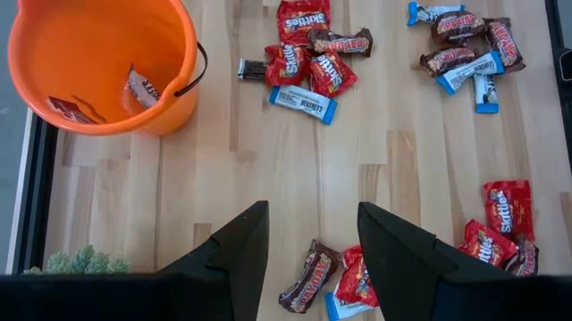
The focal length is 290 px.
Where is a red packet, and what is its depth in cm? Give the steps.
Location: (507, 194)
Endpoints: (506, 181), (511, 236)
Apparent span = √((511 − 506)² + (236 − 181)²) = 55 px
True span ≈ 7.6 cm
Depth = focal length × true span / apparent span = 290 × 7.6 / 55 = 40.1 cm
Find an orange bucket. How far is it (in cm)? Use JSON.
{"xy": [78, 43], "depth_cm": 31.5}
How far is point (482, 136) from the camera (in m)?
0.420
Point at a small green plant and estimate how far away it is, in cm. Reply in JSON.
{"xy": [90, 261], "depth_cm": 29.1}
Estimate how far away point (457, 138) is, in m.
0.417
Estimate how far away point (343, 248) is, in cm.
38.5
